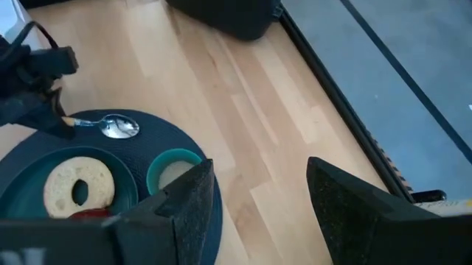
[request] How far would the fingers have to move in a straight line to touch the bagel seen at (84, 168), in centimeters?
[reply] 36.9 cm
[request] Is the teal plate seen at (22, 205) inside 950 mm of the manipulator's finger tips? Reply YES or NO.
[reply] YES
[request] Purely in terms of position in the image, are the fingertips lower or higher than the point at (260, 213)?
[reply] higher
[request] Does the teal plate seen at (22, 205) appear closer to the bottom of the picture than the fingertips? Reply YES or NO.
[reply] YES
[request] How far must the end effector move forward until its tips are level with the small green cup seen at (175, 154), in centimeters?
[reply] 21.1 cm
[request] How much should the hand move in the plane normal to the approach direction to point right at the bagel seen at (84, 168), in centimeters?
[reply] left 25.0 cm, down 13.2 cm
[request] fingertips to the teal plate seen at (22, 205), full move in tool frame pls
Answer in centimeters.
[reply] left 34.3 cm, down 18.1 cm, forward 21.1 cm
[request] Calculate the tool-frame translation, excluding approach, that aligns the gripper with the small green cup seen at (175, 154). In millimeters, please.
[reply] left 95 mm, down 94 mm
